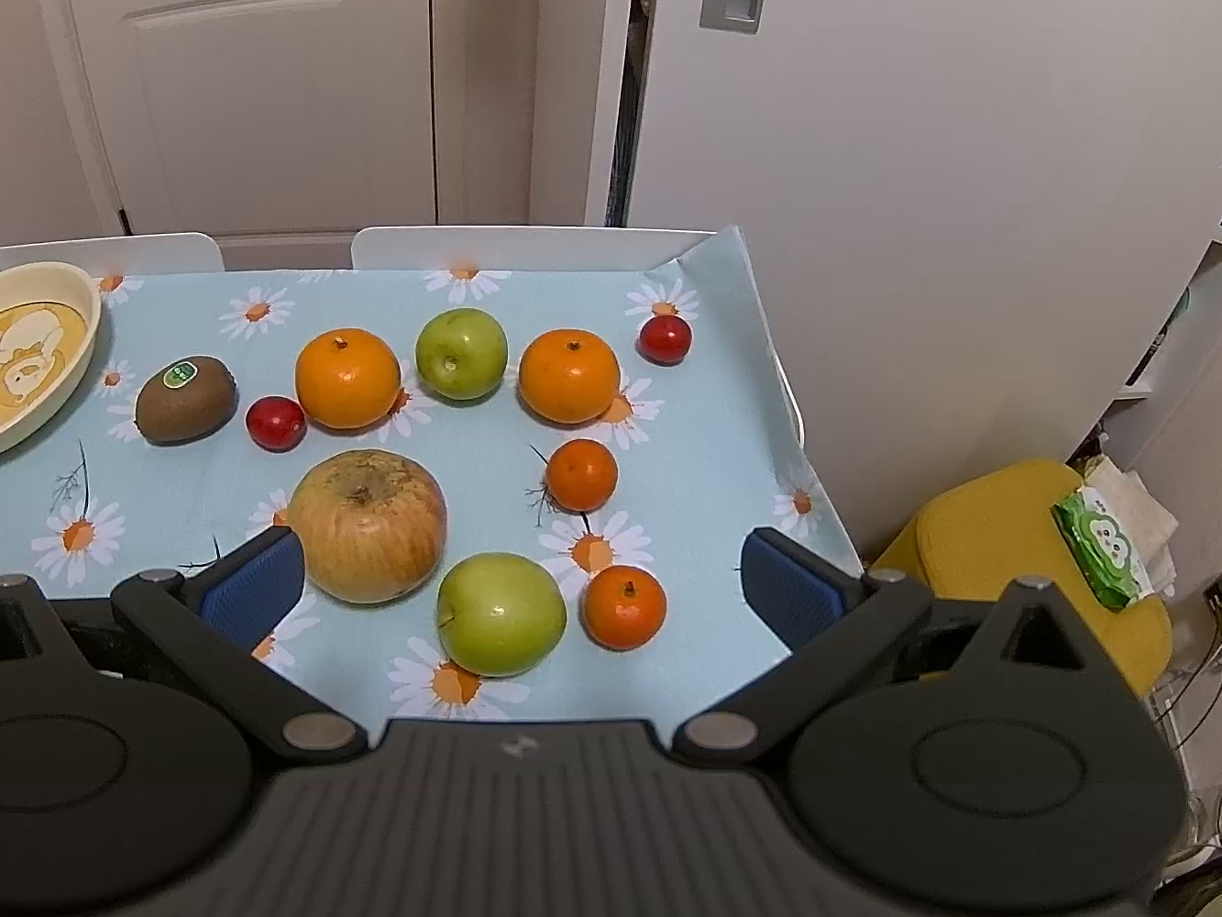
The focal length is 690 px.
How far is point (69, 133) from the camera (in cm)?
121.9
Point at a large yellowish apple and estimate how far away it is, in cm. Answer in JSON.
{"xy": [368, 524], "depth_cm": 27.7}
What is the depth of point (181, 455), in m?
0.373
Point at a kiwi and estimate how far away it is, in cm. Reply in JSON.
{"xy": [185, 399], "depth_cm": 36.2}
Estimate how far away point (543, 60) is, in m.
0.993
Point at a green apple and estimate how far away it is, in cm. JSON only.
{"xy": [460, 352], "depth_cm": 38.7}
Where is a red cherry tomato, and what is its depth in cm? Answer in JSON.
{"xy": [274, 422], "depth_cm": 36.8}
